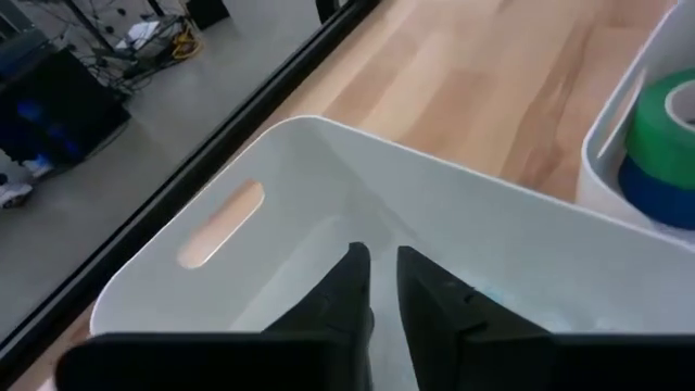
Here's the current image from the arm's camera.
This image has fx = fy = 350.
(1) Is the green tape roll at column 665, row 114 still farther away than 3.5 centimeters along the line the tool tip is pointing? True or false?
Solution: true
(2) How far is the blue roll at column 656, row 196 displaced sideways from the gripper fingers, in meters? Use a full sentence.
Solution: Seen from the wrist camera, the blue roll at column 656, row 196 is offset from the fingertips by 0.147 meters to the right.
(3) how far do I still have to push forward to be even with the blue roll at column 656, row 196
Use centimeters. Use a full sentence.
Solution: The remaining forward travel before the fingers are even with the blue roll at column 656, row 196 is 7.3 centimeters.
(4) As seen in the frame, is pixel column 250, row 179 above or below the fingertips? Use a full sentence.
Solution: Pixel column 250, row 179 appears above the fingertips in the frame.
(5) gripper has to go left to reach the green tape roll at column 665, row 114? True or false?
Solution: false
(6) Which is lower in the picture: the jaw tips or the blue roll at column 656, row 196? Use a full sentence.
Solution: In the picture, the jaw tips appear lower than the blue roll at column 656, row 196.
